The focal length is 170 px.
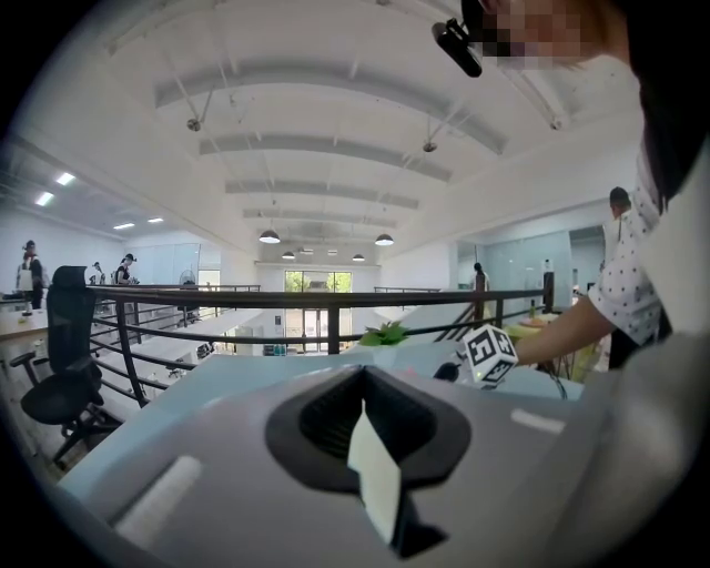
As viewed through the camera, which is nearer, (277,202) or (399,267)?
(277,202)

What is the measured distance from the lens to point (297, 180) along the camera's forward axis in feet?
13.008

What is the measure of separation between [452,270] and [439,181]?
7.932ft

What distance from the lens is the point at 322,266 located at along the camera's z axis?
6191mm

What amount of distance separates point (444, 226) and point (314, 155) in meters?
3.716

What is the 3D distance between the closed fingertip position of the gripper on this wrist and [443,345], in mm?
909

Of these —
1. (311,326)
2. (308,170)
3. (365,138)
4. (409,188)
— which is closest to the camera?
(365,138)

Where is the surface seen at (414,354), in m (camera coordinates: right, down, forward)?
(0.254, 0.343, 0.728)

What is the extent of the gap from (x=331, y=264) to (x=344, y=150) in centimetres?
411.0

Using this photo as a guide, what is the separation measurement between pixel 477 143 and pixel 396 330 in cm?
390.7

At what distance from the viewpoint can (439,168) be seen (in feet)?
11.122

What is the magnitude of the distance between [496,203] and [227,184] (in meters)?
6.630

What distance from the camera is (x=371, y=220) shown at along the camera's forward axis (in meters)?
5.924

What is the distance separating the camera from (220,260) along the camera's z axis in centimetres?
449.0

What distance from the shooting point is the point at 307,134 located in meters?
2.522

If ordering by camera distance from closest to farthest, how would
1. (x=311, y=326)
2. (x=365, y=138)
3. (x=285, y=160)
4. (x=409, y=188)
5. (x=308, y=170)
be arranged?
(x=365, y=138) < (x=285, y=160) < (x=308, y=170) < (x=409, y=188) < (x=311, y=326)

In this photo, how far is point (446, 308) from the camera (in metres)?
2.932

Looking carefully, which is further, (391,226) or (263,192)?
(391,226)

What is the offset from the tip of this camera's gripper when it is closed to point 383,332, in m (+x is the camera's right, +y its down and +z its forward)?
(0.078, 0.134, 0.488)

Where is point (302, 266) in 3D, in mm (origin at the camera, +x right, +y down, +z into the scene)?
(-2205, -563, 6180)

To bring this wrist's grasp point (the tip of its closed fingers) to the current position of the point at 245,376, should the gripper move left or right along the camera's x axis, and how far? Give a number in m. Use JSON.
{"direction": "left", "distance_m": 0.397}

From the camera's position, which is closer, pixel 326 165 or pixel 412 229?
pixel 326 165

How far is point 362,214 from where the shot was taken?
5725mm

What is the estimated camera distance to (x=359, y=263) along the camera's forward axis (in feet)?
21.538

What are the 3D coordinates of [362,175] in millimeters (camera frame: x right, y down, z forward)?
(55, -2745, 3917)

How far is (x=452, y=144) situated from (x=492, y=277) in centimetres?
397.3

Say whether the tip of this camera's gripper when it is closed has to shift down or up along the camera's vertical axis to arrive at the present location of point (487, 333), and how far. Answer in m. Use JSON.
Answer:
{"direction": "down", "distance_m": 0.038}
